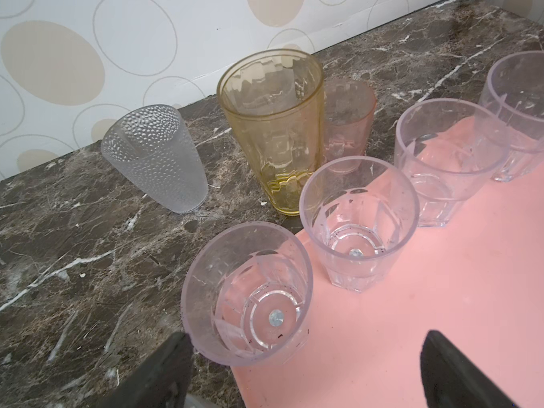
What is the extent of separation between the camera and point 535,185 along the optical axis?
249 mm

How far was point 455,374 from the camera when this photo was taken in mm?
69

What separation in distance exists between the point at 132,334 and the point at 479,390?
0.286 meters

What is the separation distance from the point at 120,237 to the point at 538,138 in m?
0.437

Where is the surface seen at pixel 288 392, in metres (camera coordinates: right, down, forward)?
(0.014, 0.137, 0.214)

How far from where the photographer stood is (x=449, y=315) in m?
0.211

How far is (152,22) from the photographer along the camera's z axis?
0.406 m

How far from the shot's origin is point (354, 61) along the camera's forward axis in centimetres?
43.6

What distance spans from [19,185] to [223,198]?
0.315 meters

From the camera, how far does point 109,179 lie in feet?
1.315

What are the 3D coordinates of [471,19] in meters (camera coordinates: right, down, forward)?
(0.358, -0.309, 0.433)

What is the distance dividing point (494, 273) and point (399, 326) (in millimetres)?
97

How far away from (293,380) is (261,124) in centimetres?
18.6

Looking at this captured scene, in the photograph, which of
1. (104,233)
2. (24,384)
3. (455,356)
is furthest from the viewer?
(104,233)

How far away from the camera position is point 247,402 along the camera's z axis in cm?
21.2

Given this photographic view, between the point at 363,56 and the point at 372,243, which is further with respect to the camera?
the point at 363,56

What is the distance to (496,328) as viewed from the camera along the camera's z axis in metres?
0.198

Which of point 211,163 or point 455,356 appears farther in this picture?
point 211,163

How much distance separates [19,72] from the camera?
1.305 ft

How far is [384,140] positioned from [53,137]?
49.9 cm

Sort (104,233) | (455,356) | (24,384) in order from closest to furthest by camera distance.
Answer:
(455,356) < (24,384) < (104,233)

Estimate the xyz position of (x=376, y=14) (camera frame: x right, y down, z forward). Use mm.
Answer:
(209, -352, 503)
